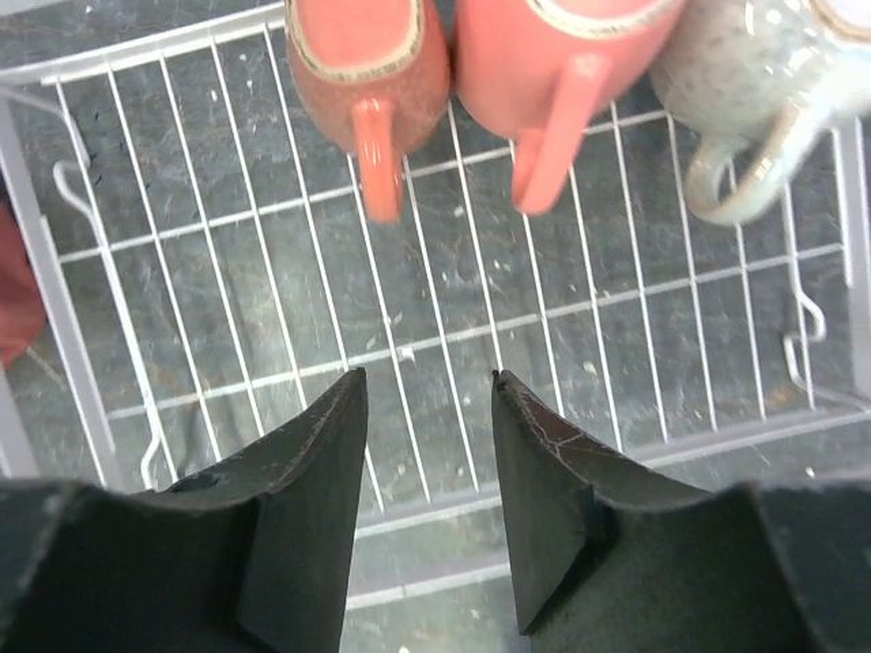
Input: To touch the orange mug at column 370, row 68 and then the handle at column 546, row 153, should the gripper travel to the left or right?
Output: Right.
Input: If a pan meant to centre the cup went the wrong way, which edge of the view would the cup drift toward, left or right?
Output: Right.
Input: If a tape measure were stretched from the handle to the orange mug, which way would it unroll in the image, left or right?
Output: Left.
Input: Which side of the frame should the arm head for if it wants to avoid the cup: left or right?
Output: Left.
